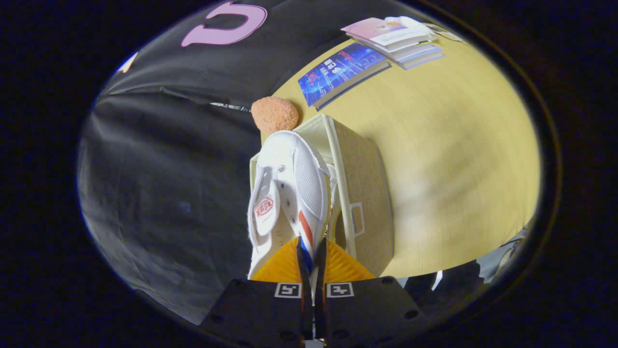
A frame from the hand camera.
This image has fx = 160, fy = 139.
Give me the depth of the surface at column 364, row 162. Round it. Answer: 9 in
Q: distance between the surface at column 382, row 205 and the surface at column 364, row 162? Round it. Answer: 3 in
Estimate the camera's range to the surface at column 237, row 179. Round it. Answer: 25 in
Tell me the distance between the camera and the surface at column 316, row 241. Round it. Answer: 5 in
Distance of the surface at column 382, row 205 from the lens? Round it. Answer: 9 in
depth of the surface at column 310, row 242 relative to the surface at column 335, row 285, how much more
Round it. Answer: 2 in
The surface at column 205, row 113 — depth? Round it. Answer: 23 in
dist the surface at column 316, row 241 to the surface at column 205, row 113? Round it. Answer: 32 in
